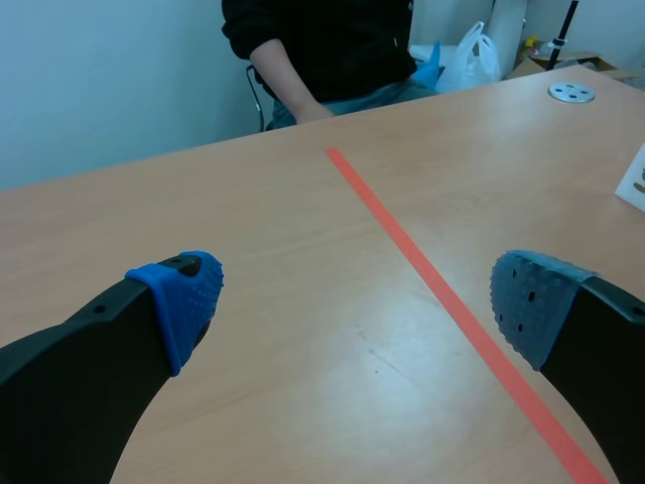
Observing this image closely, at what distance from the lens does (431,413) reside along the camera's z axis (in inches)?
12.43

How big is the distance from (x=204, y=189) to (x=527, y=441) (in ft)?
1.507

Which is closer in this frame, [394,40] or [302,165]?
[302,165]

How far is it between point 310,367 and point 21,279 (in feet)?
1.114

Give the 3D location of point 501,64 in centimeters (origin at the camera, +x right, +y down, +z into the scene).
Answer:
(101.9, -107.9, 227.9)

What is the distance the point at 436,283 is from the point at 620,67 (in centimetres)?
263.7

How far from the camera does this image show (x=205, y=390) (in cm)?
33.6

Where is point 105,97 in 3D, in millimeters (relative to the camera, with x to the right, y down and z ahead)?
(-491, -340, 875)

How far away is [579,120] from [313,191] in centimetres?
46.8

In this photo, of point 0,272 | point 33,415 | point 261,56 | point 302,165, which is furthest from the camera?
point 261,56

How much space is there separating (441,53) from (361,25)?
1.402 meters

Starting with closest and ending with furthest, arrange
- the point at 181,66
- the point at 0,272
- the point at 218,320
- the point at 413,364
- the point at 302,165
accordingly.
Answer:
1. the point at 413,364
2. the point at 218,320
3. the point at 0,272
4. the point at 302,165
5. the point at 181,66

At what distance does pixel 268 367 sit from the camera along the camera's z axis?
34.9 cm

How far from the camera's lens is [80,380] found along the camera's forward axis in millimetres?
71

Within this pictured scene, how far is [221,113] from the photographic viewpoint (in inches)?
42.10

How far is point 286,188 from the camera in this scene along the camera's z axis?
0.534 m

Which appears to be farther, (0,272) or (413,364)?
(0,272)

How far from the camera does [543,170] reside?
1.789 ft

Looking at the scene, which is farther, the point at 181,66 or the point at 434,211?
the point at 181,66

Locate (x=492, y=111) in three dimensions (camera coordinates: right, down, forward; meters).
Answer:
(0.285, -0.237, 0.673)

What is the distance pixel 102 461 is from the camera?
0.256 feet

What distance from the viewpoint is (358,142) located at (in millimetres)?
613
